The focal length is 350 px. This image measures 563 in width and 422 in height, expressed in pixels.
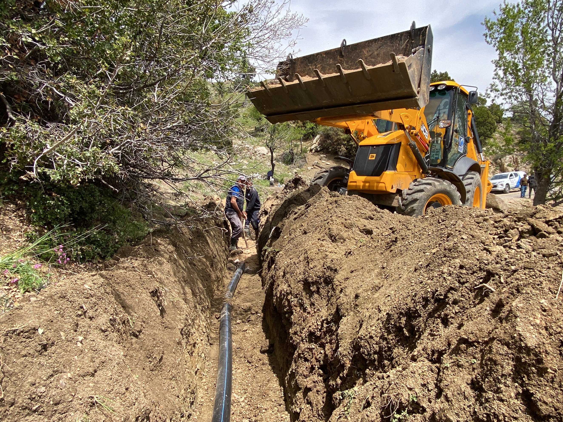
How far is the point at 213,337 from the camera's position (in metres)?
5.25

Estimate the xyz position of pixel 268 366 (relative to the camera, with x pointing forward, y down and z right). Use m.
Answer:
(4.60, 2.02, -0.17)

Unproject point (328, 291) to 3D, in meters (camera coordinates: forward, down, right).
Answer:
(3.99, 0.91, 0.53)

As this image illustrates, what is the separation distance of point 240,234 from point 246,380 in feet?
18.0

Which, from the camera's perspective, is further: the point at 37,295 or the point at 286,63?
the point at 286,63

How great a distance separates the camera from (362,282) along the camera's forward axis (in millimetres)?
3560

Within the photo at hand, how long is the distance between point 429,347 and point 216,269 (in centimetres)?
528

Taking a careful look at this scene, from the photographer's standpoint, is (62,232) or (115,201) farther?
(115,201)

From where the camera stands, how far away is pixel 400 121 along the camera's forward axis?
240 inches

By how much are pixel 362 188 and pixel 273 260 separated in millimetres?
2030

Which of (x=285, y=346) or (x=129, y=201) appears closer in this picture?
(x=285, y=346)

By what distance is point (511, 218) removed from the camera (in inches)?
122

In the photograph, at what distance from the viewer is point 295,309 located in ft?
13.8

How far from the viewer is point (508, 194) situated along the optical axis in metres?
24.2

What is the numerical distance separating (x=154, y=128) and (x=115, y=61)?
94 cm

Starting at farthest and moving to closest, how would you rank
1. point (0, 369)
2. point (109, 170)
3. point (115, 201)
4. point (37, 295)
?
point (115, 201) → point (109, 170) → point (37, 295) → point (0, 369)

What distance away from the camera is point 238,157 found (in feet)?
18.5

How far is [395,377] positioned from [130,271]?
9.53 feet

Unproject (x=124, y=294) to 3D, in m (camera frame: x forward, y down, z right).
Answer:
(3.54, 0.84, -1.58)

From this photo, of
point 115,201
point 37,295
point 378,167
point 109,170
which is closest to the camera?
point 37,295

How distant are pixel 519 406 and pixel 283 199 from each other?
7975 mm

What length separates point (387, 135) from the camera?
639cm

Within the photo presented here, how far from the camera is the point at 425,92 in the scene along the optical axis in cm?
500
